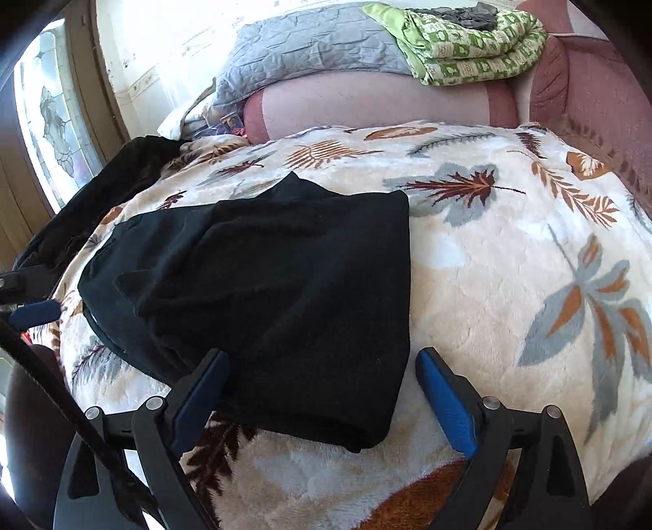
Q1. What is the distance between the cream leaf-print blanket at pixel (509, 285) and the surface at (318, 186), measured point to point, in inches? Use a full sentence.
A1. A straight line from the cream leaf-print blanket at pixel (509, 285) to the surface at (318, 186) would be 7.0 inches long.

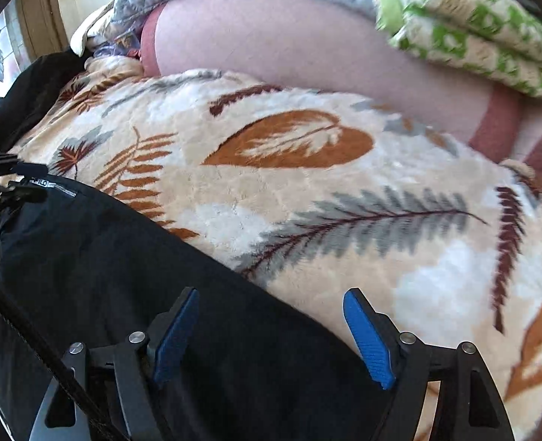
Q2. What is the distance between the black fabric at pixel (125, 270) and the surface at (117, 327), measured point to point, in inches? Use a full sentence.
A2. A straight line from the black fabric at pixel (125, 270) to the surface at (117, 327) would be 1.7 inches long.

